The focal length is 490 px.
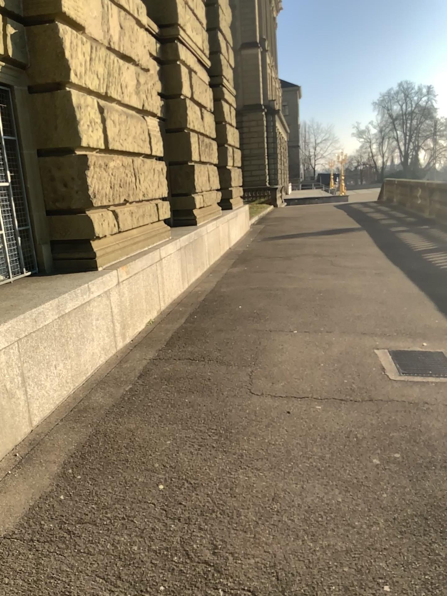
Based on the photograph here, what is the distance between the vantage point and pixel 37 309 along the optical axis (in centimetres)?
316

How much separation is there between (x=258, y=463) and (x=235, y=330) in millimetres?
2167

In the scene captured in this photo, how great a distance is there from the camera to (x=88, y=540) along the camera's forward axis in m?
2.08

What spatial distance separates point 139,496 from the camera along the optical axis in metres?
2.35

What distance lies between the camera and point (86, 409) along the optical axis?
3.24 meters

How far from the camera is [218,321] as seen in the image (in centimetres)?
497

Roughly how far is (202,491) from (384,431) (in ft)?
3.85

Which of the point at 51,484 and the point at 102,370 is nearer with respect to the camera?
the point at 51,484

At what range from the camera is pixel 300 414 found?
3098mm

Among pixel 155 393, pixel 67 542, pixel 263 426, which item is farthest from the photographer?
pixel 155 393

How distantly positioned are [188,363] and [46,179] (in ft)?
6.56

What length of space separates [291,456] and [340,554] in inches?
28.0

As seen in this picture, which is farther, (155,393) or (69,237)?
(69,237)

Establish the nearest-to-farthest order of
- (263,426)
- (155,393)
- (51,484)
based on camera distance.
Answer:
(51,484) < (263,426) < (155,393)

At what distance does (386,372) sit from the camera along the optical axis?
3.65 meters

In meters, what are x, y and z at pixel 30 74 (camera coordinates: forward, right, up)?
(4.00, -1.57, 1.77)

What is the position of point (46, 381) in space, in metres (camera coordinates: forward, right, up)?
(3.16, -1.13, -0.58)

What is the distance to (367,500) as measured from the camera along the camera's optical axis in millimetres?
2287

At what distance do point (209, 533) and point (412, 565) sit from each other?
2.67 ft

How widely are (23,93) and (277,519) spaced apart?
3.74 m

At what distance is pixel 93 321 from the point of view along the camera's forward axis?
378 centimetres

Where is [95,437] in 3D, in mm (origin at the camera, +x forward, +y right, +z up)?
(2895, -749, -862)
